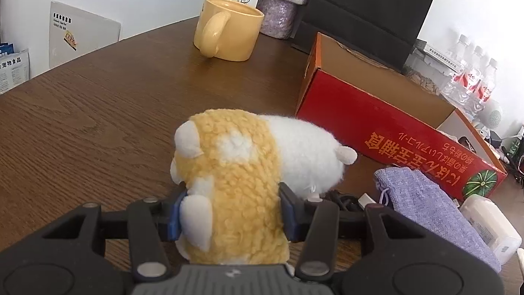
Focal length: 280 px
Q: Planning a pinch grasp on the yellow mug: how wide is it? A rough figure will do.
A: Around 9 cm across.
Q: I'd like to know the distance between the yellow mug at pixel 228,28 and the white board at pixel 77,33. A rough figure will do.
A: ~84 cm
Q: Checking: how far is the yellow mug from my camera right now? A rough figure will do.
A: About 38 cm from the camera.
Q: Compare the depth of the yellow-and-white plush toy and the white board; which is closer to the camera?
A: The yellow-and-white plush toy is closer.
